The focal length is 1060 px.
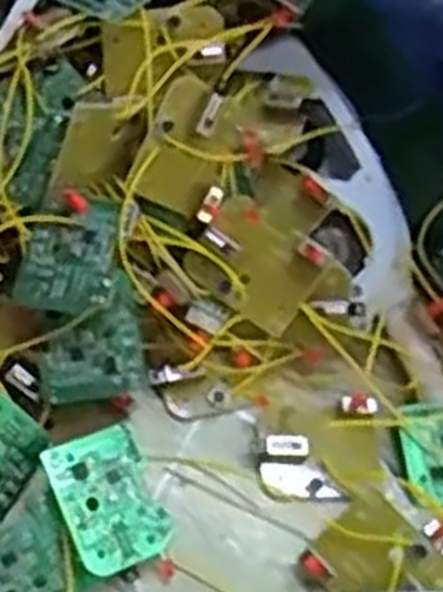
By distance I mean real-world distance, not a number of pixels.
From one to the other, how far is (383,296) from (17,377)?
0.429 feet

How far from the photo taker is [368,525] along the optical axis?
350mm

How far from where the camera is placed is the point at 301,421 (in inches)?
14.63

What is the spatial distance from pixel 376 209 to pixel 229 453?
100 millimetres

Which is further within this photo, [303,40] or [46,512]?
[303,40]

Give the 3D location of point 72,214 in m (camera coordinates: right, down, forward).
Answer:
(-0.050, -0.027, 0.349)

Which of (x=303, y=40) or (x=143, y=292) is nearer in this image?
(x=143, y=292)

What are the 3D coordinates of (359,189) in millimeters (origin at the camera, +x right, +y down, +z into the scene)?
(49, -38, 381)

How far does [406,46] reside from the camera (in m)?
0.433

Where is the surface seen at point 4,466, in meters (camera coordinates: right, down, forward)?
(-0.070, 0.055, 0.337)

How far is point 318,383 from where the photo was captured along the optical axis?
0.382 metres

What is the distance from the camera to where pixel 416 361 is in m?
0.377

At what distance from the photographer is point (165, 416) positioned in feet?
1.199

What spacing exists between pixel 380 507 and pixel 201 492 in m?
0.058

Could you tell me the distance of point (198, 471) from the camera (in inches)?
14.18

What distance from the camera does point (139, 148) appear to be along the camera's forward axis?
1.160 ft

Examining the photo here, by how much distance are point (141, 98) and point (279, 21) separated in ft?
0.198

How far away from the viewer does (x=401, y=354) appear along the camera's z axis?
14.86 inches

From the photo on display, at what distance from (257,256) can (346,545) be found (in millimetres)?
99

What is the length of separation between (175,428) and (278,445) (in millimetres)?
35
